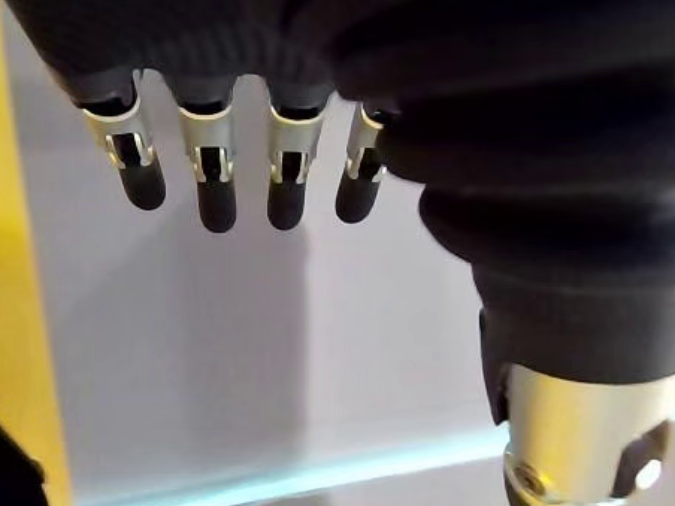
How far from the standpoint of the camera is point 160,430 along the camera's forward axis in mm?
627

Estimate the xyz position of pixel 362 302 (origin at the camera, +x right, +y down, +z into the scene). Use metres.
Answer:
(0.039, 0.081, 0.726)

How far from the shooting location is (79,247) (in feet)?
1.975

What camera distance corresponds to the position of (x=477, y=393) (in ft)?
2.547

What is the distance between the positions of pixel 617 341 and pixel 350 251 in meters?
0.626

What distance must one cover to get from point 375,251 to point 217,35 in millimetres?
663

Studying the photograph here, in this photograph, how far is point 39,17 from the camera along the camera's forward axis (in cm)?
6.6

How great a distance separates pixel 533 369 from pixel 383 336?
2.070 ft

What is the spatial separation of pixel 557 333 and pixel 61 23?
108 millimetres

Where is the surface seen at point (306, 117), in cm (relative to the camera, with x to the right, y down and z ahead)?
(-1.0, -4.1, 14.2)

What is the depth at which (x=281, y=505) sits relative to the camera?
2.186 ft

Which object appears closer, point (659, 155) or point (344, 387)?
point (659, 155)

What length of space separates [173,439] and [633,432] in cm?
64.7

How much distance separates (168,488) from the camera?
2.055 feet

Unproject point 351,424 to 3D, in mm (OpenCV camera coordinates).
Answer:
(22, 279, 716)

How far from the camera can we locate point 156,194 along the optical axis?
19.5 centimetres

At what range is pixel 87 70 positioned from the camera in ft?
0.261

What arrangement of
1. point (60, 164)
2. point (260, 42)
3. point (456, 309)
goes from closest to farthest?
1. point (260, 42)
2. point (60, 164)
3. point (456, 309)

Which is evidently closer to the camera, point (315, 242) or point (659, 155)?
point (659, 155)

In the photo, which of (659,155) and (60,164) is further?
(60,164)

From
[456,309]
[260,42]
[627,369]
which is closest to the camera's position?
[260,42]

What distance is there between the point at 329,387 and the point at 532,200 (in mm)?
681

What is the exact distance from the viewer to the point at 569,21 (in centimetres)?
5.0
